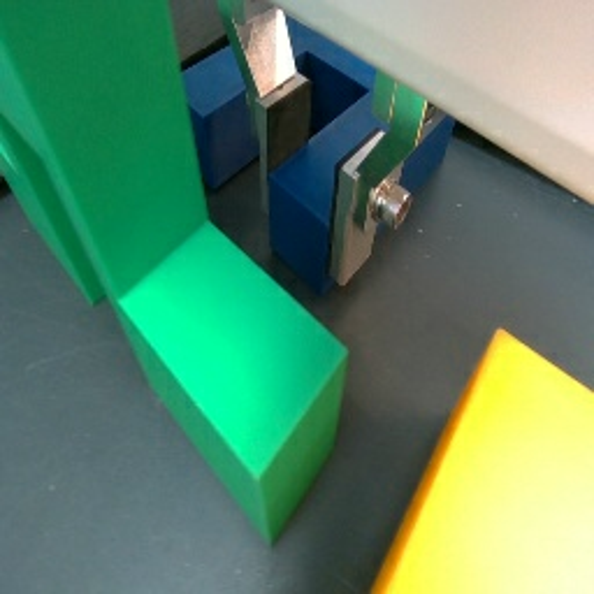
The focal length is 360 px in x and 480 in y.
Operator: Depth to the point at (263,281), please. [m]
Robot: 0.093
Operator: Depth to the point at (558,214), please. [m]
Robot: 0.172
Operator: Depth to the point at (393,346), please. [m]
Robot: 0.137
Operator: Depth to the point at (133,442), please. [m]
Robot: 0.120
